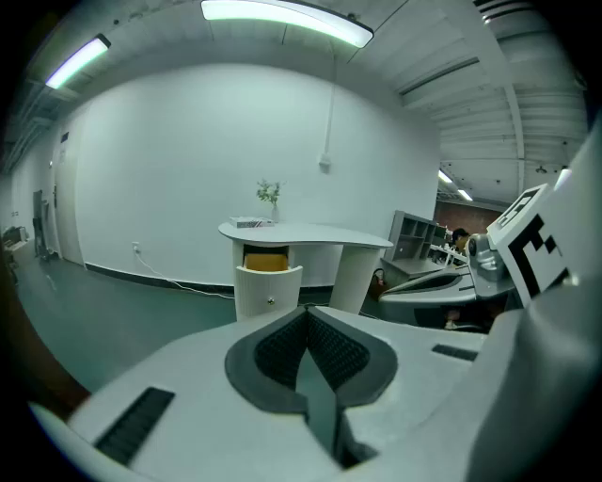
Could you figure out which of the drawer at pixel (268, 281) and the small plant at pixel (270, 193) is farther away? the small plant
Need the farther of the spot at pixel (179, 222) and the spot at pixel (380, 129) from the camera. the spot at pixel (380, 129)
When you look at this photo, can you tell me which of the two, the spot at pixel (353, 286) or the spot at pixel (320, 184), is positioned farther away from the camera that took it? the spot at pixel (320, 184)
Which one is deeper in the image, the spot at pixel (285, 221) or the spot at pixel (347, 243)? the spot at pixel (285, 221)
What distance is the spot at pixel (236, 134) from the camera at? ~91.5 cm
